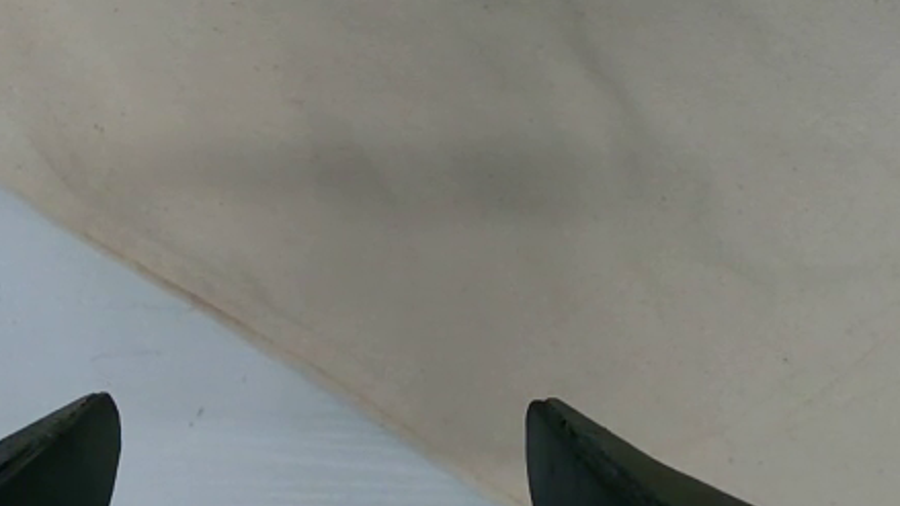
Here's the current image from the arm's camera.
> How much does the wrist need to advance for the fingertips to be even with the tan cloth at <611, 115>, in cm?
9.8
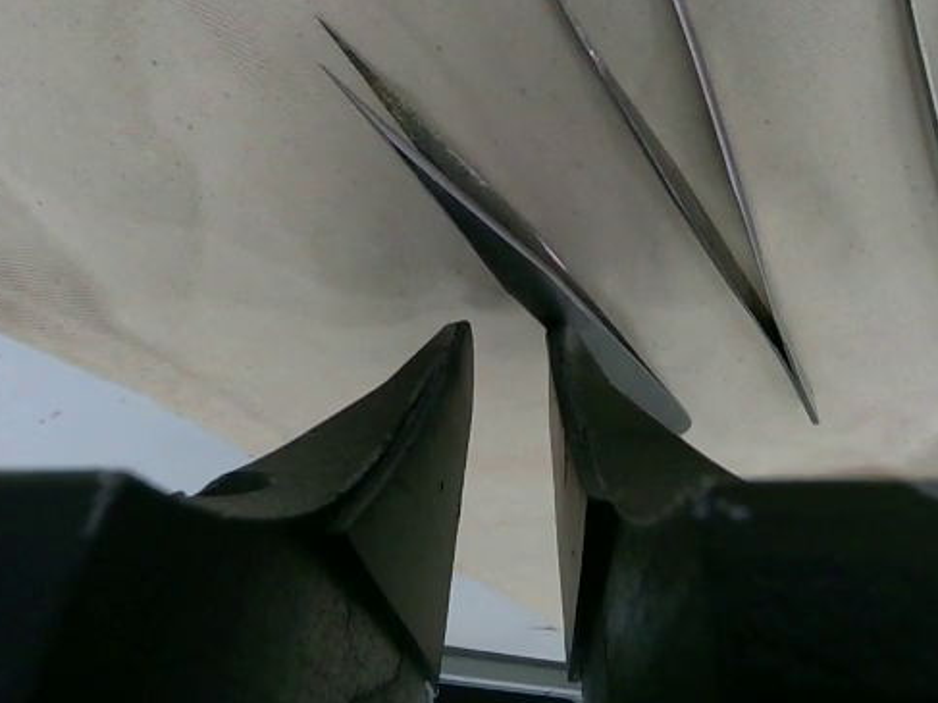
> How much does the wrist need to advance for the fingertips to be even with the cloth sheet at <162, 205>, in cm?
1.1
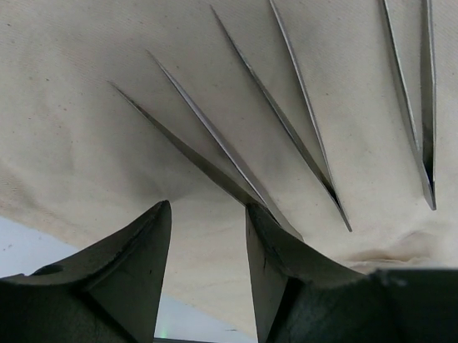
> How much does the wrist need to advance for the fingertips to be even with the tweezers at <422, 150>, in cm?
1.5
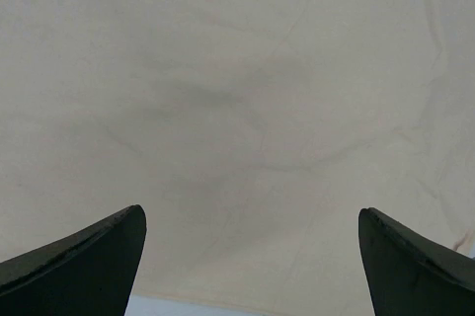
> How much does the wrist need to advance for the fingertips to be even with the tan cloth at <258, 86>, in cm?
18.0
